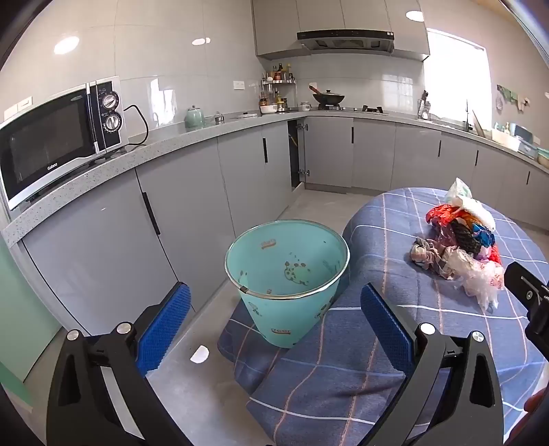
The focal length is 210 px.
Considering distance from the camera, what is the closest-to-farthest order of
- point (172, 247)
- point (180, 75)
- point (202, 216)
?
1. point (172, 247)
2. point (202, 216)
3. point (180, 75)

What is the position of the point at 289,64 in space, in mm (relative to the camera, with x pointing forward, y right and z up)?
(1893, 166, 1833)

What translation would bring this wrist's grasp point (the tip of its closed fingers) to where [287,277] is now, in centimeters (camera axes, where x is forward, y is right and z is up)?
(40.3, 3.3, -9.8)

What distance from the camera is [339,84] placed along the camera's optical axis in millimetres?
1864

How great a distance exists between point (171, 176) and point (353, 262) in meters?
0.601

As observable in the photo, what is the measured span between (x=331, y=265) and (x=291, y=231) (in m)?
0.118

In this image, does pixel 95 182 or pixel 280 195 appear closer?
pixel 95 182

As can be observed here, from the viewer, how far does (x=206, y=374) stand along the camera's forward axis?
660 millimetres

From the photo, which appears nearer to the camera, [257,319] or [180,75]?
[257,319]

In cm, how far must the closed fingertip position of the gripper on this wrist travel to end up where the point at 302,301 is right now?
18.8

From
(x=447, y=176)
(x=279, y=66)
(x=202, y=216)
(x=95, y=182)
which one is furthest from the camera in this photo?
(x=279, y=66)

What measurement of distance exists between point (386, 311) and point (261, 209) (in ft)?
3.959

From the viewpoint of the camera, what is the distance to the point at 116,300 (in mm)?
480

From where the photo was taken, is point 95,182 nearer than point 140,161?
Yes

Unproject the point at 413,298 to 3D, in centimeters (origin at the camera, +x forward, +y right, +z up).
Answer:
(22.8, 18.7, -9.7)

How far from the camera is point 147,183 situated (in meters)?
0.548

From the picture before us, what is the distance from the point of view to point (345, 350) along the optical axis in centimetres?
25.1

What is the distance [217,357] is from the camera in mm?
730

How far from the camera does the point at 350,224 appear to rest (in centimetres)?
46.7

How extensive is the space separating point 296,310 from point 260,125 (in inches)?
40.61

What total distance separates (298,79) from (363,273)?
2.451m

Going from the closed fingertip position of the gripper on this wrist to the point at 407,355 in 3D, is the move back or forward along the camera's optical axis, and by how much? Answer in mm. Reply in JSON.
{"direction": "back", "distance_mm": 75}

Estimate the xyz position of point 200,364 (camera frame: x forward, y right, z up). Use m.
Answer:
(0.696, -0.306, -0.567)

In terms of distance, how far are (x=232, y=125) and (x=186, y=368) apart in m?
1.046

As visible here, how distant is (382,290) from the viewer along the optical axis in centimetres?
25.9

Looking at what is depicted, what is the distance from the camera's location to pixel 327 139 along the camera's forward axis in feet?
5.775

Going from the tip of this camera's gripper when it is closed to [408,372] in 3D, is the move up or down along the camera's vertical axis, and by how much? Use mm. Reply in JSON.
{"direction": "down", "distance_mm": 18}
